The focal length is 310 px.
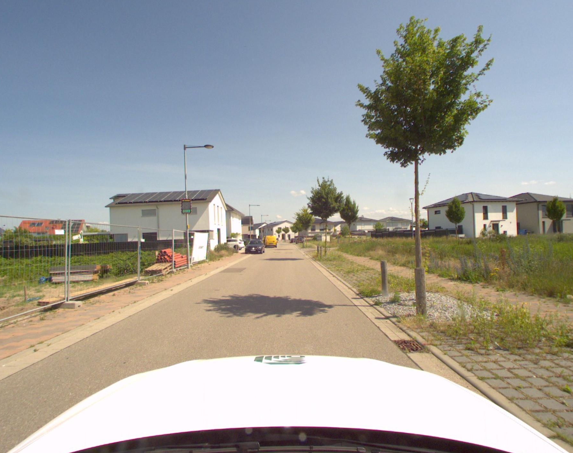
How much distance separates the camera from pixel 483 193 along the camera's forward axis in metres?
56.6

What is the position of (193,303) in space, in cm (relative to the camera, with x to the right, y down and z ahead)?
(-226, 184, 739)

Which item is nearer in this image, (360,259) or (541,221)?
(360,259)

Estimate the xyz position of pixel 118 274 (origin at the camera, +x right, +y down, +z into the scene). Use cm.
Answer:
(-1414, 395, 2555)

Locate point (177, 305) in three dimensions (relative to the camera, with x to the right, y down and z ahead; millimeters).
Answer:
(-2623, 1866, 7283)

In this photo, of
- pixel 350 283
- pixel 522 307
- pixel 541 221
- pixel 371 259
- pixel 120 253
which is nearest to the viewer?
pixel 522 307

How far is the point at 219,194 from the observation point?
38770 mm

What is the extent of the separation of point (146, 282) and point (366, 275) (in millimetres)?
7869

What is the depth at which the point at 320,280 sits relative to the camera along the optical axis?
11098 mm

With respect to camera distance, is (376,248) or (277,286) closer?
(277,286)

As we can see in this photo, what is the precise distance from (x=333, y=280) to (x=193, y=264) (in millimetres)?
10084

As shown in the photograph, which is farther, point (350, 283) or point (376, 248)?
point (376, 248)

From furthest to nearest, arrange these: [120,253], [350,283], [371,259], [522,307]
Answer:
[120,253]
[371,259]
[350,283]
[522,307]

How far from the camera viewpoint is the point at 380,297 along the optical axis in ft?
23.9

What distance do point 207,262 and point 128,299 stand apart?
40.0 feet

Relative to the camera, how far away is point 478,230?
170 feet

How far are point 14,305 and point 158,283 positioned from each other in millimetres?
10780

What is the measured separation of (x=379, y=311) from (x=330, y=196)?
15790 millimetres

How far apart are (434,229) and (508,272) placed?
57.0 meters

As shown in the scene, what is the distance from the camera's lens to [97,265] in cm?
2390

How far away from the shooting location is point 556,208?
4531 cm

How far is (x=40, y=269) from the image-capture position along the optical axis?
26.0 meters

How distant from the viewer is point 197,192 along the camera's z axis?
3630 cm
